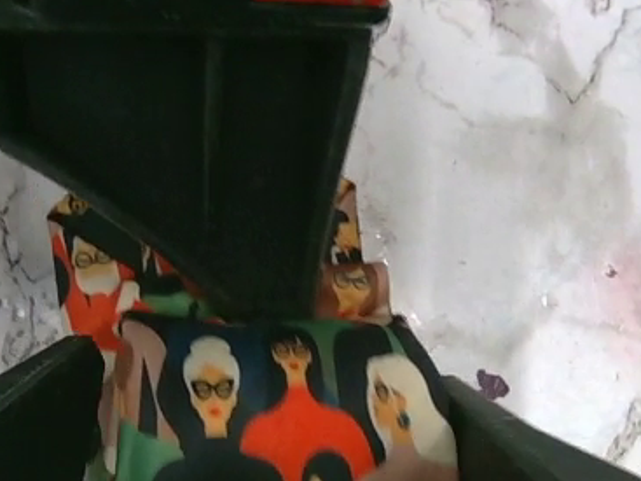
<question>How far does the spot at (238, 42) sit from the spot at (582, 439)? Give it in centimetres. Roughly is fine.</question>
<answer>14 cm</answer>
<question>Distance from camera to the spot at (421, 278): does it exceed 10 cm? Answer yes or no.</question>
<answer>Yes</answer>
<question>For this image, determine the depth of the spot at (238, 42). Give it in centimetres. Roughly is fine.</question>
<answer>11 cm</answer>
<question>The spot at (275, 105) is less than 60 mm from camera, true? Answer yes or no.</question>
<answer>No</answer>
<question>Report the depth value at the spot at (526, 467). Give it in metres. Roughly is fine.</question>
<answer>0.10 m</answer>
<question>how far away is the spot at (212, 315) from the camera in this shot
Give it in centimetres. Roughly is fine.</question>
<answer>16 cm</answer>
